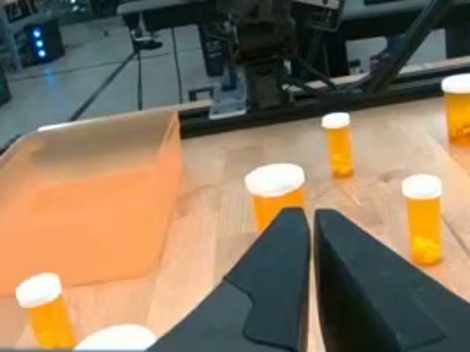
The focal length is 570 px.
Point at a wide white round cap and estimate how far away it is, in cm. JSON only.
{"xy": [37, 291], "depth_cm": 34.4}
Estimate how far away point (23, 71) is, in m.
5.45
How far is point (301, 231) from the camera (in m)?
0.09
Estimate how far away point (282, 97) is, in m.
0.76
